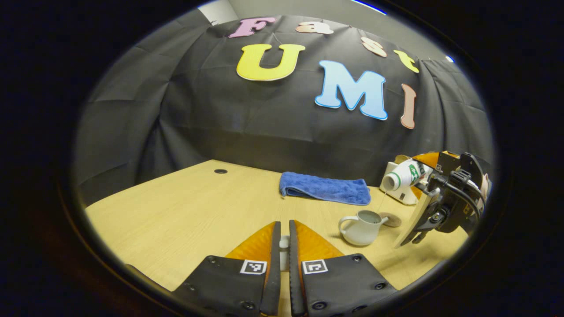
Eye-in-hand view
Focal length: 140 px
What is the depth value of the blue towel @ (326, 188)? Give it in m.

approx. 0.523 metres

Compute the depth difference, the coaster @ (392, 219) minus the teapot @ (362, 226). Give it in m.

approx. 0.100 metres

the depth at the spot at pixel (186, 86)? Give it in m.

approx. 0.570 metres

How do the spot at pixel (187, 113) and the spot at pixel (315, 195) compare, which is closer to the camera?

the spot at pixel (315, 195)

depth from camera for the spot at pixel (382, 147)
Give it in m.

approx. 0.655 metres

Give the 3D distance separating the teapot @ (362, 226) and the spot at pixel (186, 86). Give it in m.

approx. 1.052 metres

